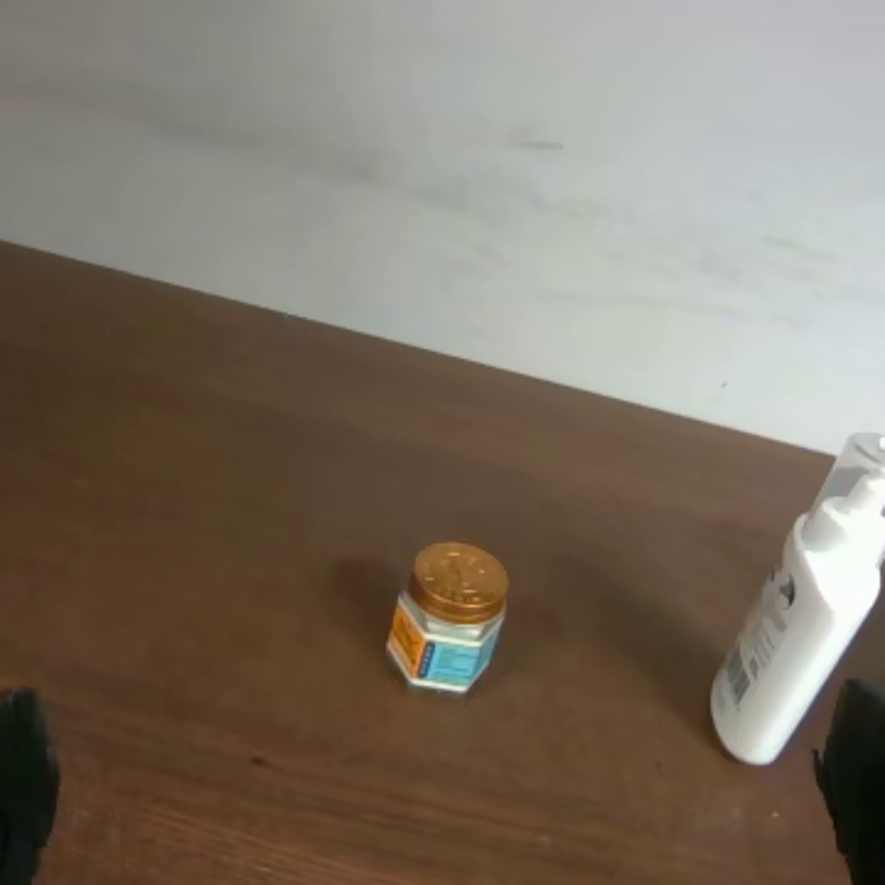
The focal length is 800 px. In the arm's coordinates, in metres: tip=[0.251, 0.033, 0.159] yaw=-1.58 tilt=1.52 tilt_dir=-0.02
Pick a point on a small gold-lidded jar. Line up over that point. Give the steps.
Small gold-lidded jar: at (448, 618)
Going straight down, the gripper lands: below the picture
Error right in the picture ≈ 0.027 m
Error up in the picture ≈ 0.165 m
Picture right, in the arm's axes = (cos(yaw), sin(yaw)) = (cos(-1.58), sin(-1.58)) = (-0.009, -1.000)
Picture up, in the arm's axes = (-sin(yaw), cos(yaw)) = (1.000, -0.009)
Move = error right * picture right + error up * picture up = 0.027 * (-0.009, -1.000) + 0.165 * (1.000, -0.009) = (0.165, -0.028) m
Goal = tip + move = (0.251, 0.033) + (0.165, -0.028) = (0.416, 0.005) m
Length of the move = sqrt(0.165^2 + (-0.028)^2) = 0.167 m
Already lined up (within 0.02 m)? 0.167 >= 0.02, so no
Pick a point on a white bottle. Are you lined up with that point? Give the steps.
White bottle: at (819, 593)
Going straight down, the gripper lands: below the picture
Error right in the picture ≈ 0.151 m
Error up in the picture ≈ 0.153 m
Picture right, in the arm's axes = (cos(yaw), sin(yaw)) = (cos(-1.58), sin(-1.58)) = (-0.009, -1.000)
Picture up, in the arm's axes = (-sin(yaw), cos(yaw)) = (1.000, -0.009)
Move = error right * picture right + error up * picture up = 0.151 * (-0.009, -1.000) + 0.153 * (1.000, -0.009) = (0.152, -0.152) m
Goal = tip + move = (0.251, 0.033) + (0.152, -0.152) = (0.403, -0.119) m
Length of the move = sqrt(0.152^2 + (-0.152)^2) = 0.215 m
Lined up (within 0.02 m)? 0.215 >= 0.02, so no
